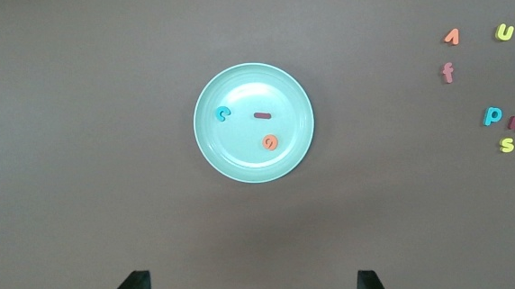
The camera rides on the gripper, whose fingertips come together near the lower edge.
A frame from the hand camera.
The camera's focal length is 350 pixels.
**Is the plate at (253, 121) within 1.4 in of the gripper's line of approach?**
Nope

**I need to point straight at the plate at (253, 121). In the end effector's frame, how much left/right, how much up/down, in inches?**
Left 1.2 in / up 2.6 in

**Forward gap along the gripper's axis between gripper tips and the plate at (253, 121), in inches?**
17.0 in

